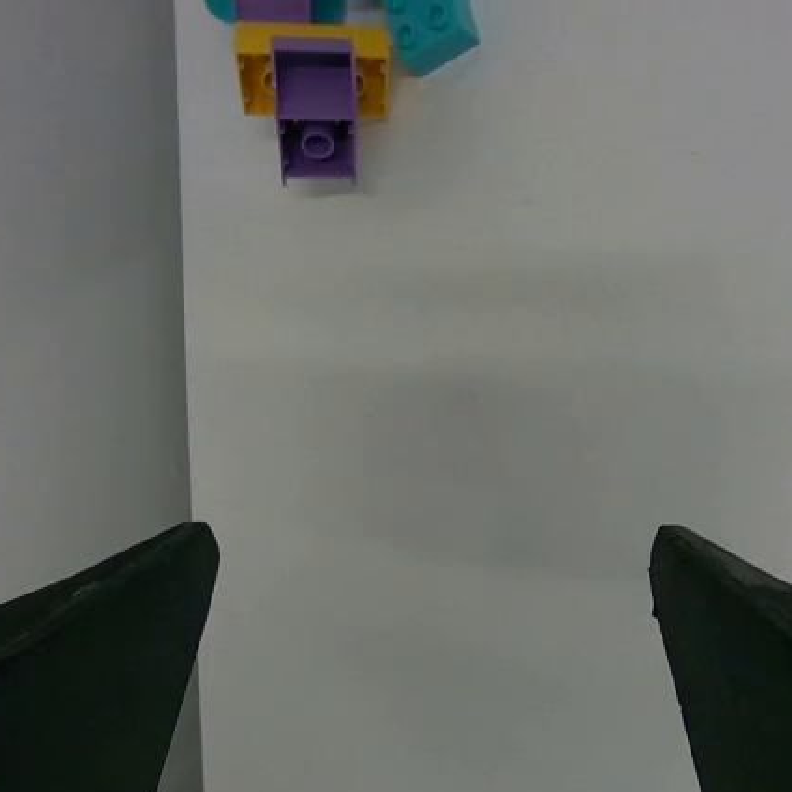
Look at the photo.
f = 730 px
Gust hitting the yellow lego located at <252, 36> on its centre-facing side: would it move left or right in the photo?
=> Left
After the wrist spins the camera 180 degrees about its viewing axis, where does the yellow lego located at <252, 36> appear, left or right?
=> Right
